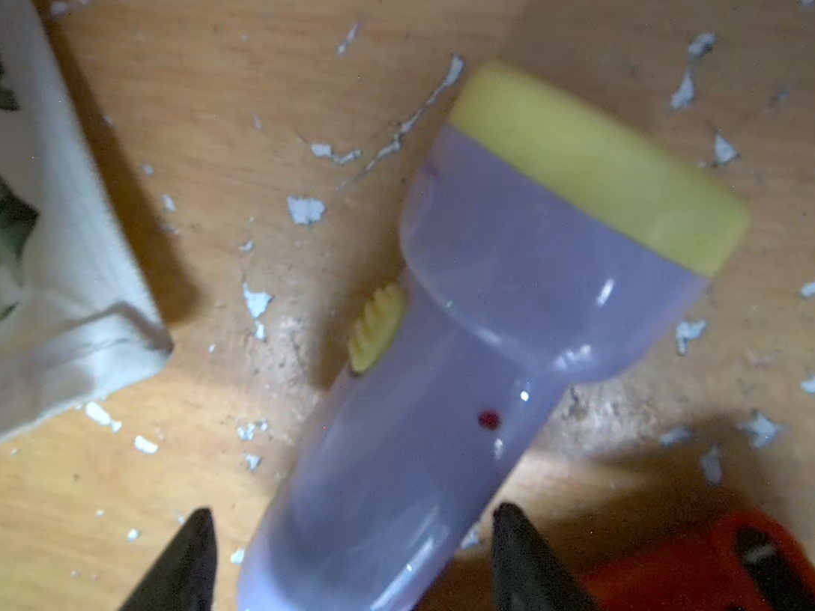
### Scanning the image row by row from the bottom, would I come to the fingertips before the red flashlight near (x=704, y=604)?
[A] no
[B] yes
[A]

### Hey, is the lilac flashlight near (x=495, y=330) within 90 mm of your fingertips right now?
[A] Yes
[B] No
[A]

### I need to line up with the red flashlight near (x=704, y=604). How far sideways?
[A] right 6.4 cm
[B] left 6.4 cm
[A]

